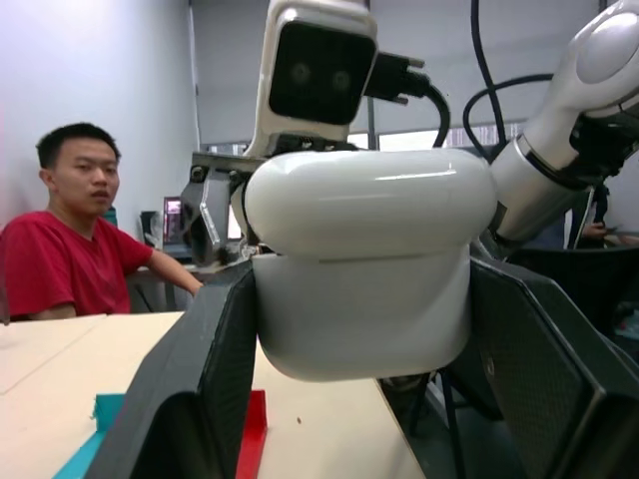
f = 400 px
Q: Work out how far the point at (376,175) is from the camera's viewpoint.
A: Depth: 8.0 cm.
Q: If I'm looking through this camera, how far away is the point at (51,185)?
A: About 102.8 cm.
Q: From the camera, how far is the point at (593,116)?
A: Depth: 25.2 cm.
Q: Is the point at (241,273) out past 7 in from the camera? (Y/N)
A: N
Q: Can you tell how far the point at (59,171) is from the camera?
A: About 101.1 cm.
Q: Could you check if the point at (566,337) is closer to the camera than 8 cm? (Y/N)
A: Y
